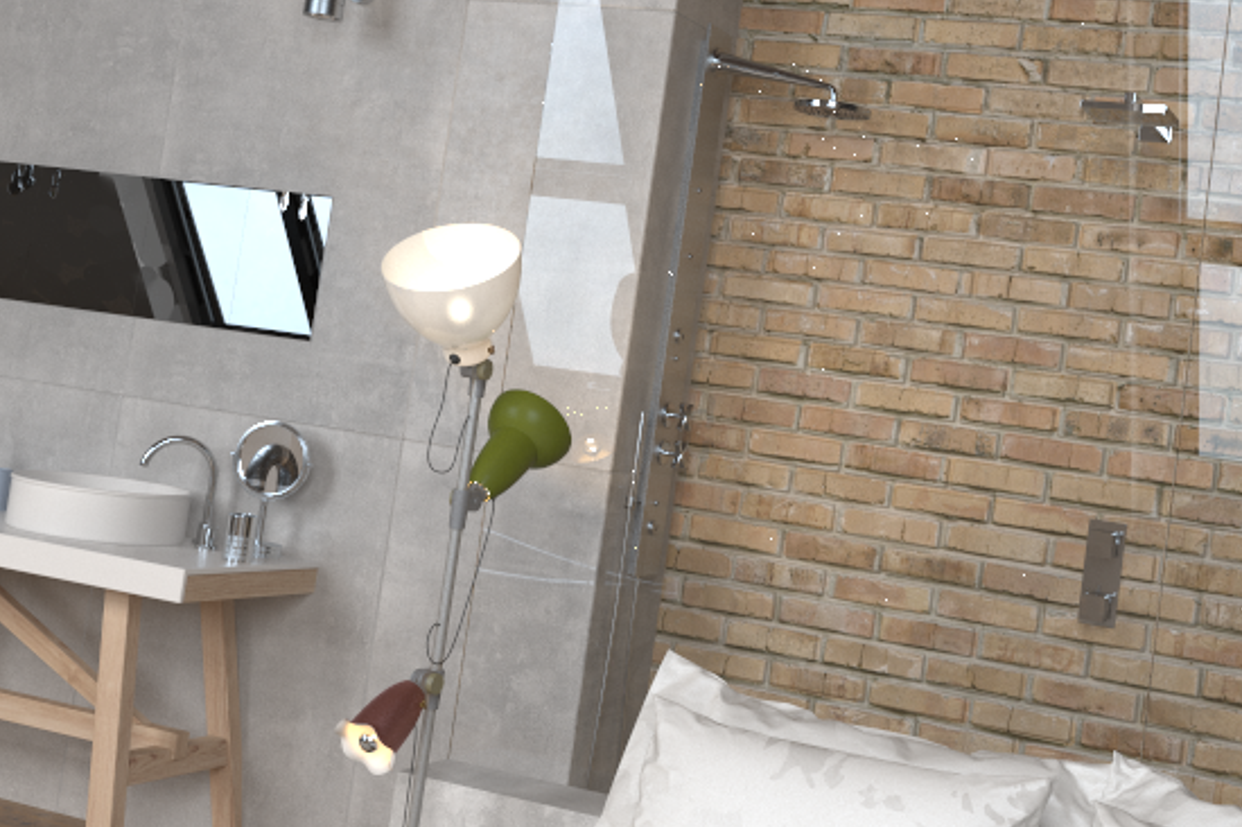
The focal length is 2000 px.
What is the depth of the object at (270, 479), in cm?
502.6
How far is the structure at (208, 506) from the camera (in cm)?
508.7
